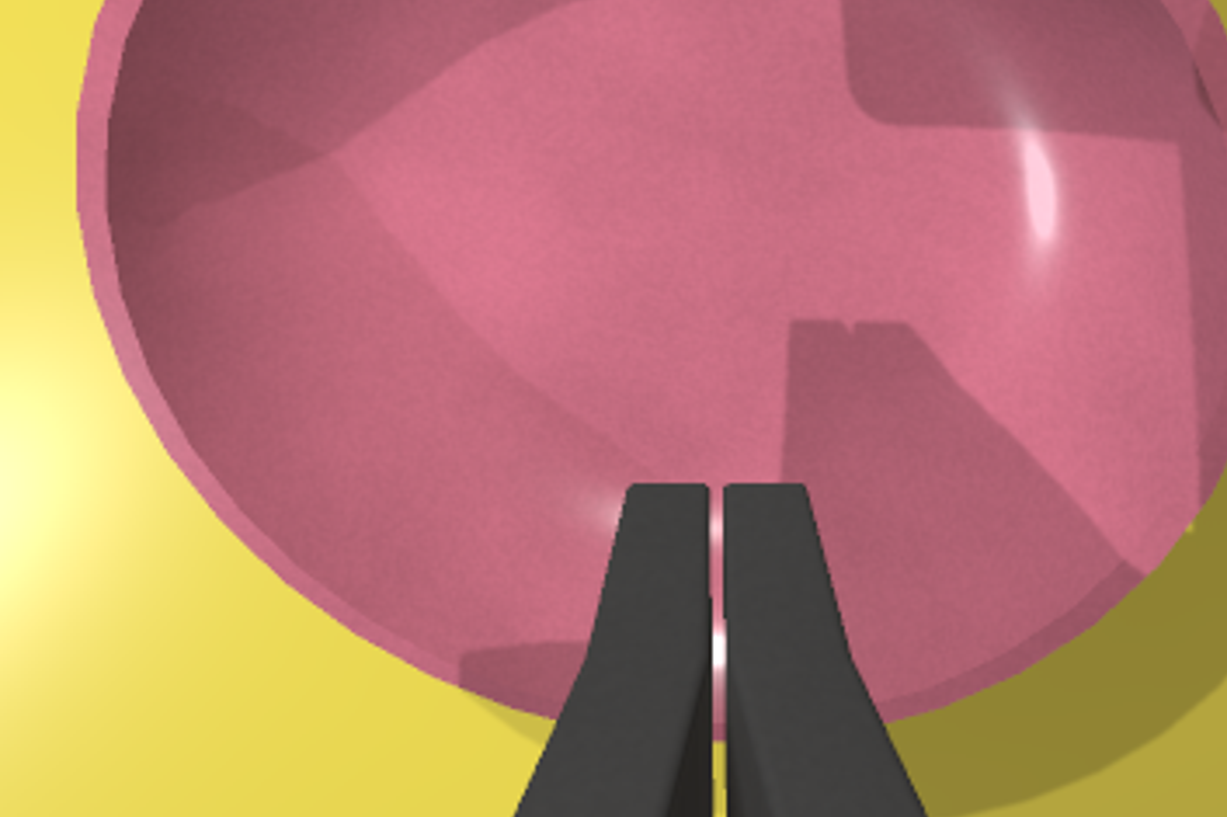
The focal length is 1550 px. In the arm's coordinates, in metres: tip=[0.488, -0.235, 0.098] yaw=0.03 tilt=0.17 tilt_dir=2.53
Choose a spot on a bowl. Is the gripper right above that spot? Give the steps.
Bowl: pixel (672, 182)
Where the gripper would land: (784, 253)
Offset right in the image ≈ -0.012 m
Offset up in the image ≈ 0.007 m
Image right, in the arm's axes = (cos(yaw), sin(yaw)) = (cos(0.03), sin(0.03)) = (1.000, 0.030)
Image up, in the arm's axes = (-sin(yaw), cos(yaw)) = (-0.030, 1.000)
Move = offset right * image right + offset up * image up = -0.012 * (1.000, 0.030) + 0.007 * (-0.030, 1.000) = (-0.012, 0.007) m
New position = tip + move = (0.488, -0.235) + (-0.012, 0.007) = (0.476, -0.228) m
Length of the move = sqrt((-0.012)^2 + 0.007^2) = 0.014 m
Lined up (within 0.02 m)? 0.014 < 0.02, so yes
